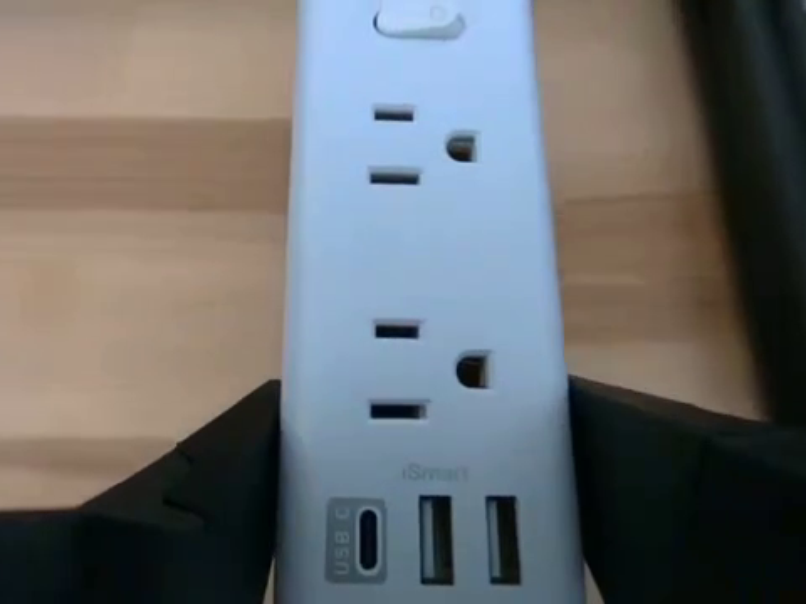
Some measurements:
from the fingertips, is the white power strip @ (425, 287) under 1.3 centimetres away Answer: No
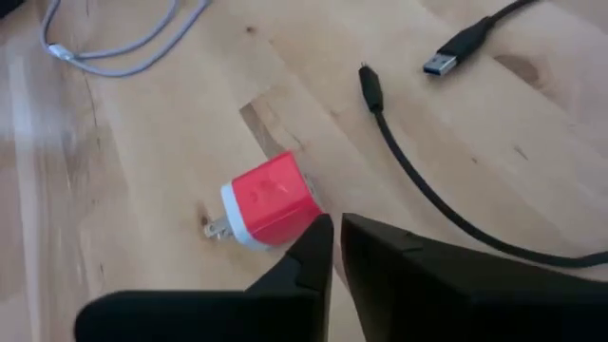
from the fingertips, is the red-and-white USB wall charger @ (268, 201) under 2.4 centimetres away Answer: No
